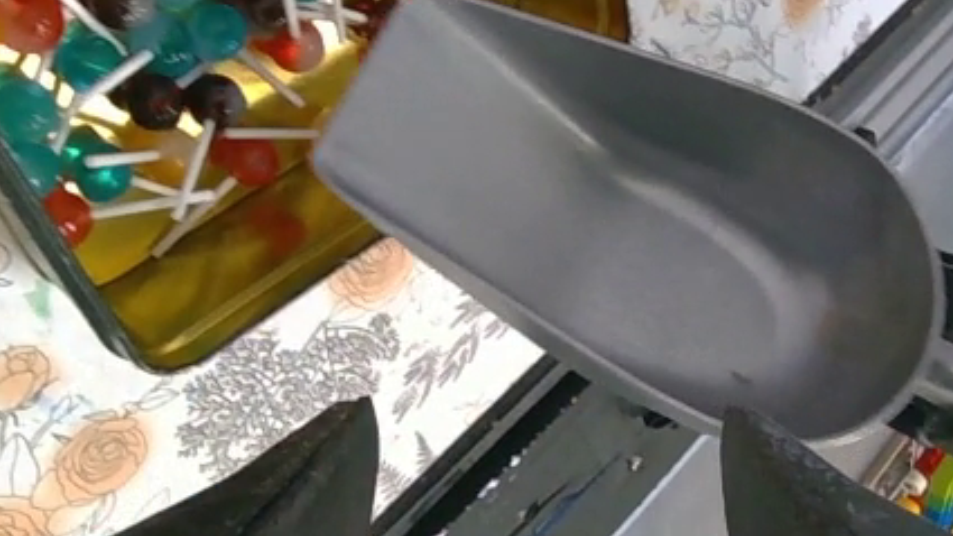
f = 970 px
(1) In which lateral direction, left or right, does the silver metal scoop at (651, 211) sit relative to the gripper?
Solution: Right.
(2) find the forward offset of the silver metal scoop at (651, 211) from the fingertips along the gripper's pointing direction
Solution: 8.6 cm.
